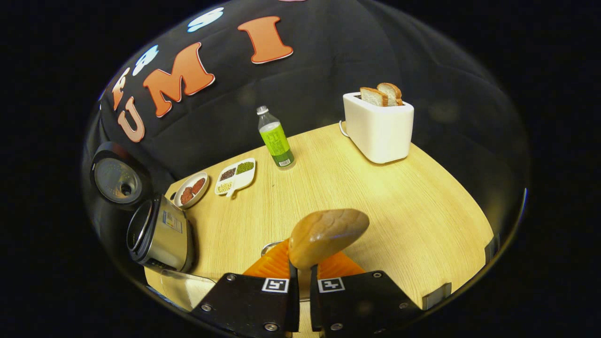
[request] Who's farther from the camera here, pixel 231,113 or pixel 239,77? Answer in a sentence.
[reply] Of pixel 231,113 and pixel 239,77, the one sitting further away is pixel 231,113.
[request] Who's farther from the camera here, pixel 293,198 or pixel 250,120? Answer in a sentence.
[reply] Of pixel 293,198 and pixel 250,120, the one sitting further away is pixel 250,120.
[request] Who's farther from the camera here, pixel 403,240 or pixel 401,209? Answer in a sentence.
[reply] Of pixel 403,240 and pixel 401,209, the one sitting further away is pixel 401,209.
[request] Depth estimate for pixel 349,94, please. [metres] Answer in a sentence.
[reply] Looking through the camera, pixel 349,94 is about 0.378 m away.
